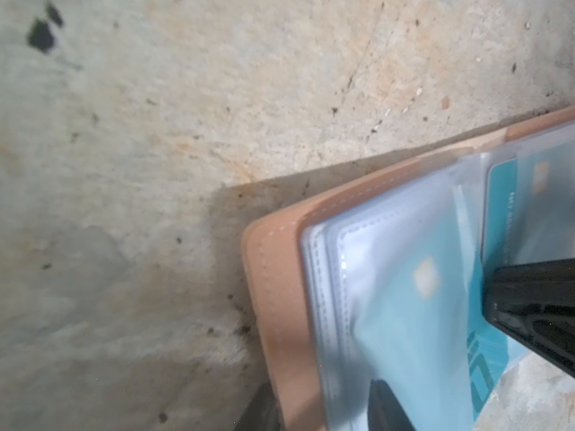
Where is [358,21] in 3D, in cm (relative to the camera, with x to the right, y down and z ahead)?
(1.8, -4.6, 8.5)

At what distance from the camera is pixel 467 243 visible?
0.11m

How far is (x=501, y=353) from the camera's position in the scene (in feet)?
0.47

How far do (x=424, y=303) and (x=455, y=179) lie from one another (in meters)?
0.04

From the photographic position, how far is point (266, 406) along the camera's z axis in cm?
8.5

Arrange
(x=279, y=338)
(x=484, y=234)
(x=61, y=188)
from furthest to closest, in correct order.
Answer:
(x=484, y=234) > (x=279, y=338) > (x=61, y=188)

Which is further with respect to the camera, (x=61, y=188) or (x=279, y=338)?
(x=279, y=338)

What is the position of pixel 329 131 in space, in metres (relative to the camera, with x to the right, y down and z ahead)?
(0.011, -0.020, 0.089)

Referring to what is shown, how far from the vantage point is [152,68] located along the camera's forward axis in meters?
0.07

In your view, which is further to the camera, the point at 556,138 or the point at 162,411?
the point at 556,138

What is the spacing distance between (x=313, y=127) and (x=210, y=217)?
0.03 metres

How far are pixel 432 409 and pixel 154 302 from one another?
0.10 meters

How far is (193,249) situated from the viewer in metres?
0.08

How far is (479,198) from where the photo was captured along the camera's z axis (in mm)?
110

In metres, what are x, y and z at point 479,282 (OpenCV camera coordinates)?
(0.071, 0.023, 0.122)

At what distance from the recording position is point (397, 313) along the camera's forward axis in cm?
10.4

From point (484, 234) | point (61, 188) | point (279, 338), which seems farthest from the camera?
point (484, 234)

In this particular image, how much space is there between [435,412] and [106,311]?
116mm

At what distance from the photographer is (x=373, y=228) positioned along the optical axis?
93 mm

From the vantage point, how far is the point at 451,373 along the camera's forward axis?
4.94 inches

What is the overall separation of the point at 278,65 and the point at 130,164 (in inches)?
1.47

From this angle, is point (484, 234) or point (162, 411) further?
point (484, 234)

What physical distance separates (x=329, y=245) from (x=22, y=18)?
0.239 feet
